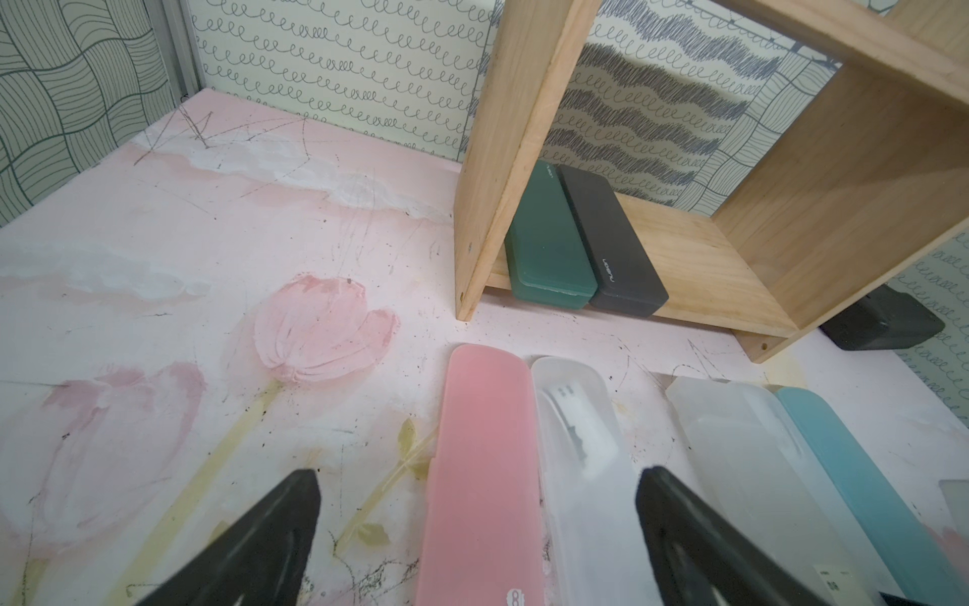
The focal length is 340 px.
Considering the pink case at pixel (482, 526) and the black case at pixel (631, 291), the object farther from the gripper's fingertips is the black case.
In image coordinates, the gripper lies on the following side of the green case at pixel (550, 270): left.
